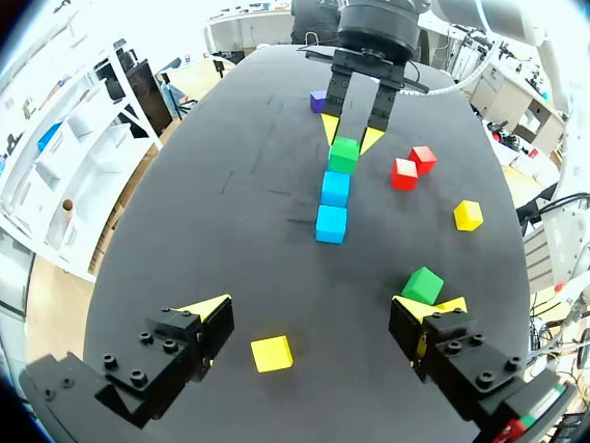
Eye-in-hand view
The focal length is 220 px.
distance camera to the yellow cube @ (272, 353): 16.8 cm.
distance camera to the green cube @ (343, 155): 22.5 cm.
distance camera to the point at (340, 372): 17.8 cm.
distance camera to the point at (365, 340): 19.2 cm.
